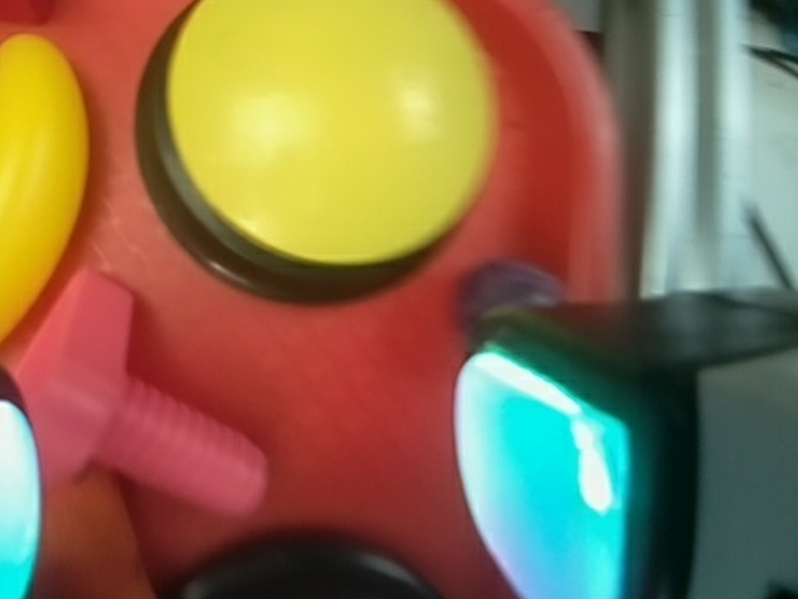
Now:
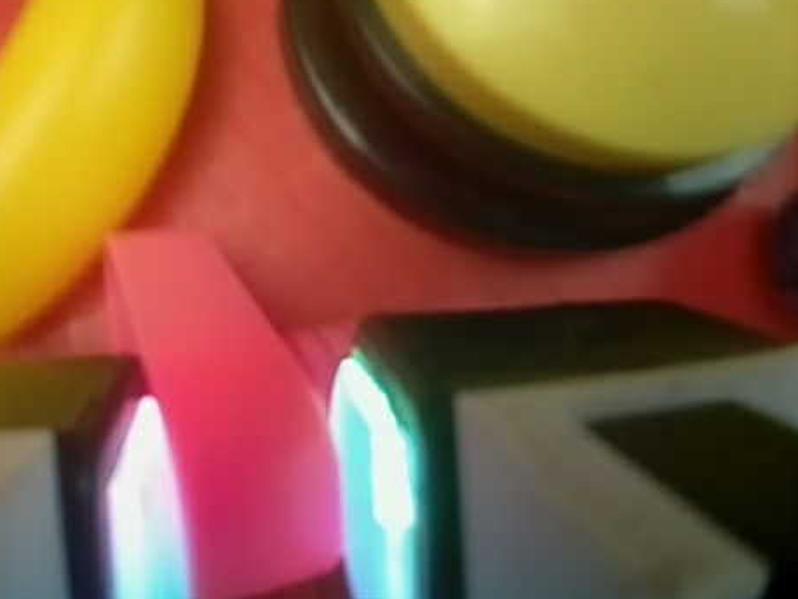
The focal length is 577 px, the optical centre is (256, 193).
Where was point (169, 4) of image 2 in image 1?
[57, 145]
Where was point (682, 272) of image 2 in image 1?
[397, 316]
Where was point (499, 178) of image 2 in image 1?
[255, 265]
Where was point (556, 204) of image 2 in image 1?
[291, 280]
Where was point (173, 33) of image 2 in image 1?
[59, 164]
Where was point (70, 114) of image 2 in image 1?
out of view
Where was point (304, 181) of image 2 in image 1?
[150, 250]
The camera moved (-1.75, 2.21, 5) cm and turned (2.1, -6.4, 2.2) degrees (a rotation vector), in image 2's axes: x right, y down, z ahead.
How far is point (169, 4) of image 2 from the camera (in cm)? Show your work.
In image 1: (57, 145)
Lens distortion: small
Without the rotation = (57, 145) rotated by (-2.1, 6.4, -2.2) degrees = (126, 174)
Disparity in y = 174 − 4 = 170 px
Pixels from centre = 174 − 193 = -19 px
Depth = (focal length × move down − pixels from centre × move ahead) ÷ disparity = (577 × 2.21 − (-19) × 5) ÷ 170 = (1275.17 − (-95)) ÷ 170 = 1370.17 ÷ 170 = 8.1 cm
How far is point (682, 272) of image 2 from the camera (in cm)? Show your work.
In image 1: (397, 316)
Lens distortion: too large to triangulate
Depth ≈ 9.3 cm
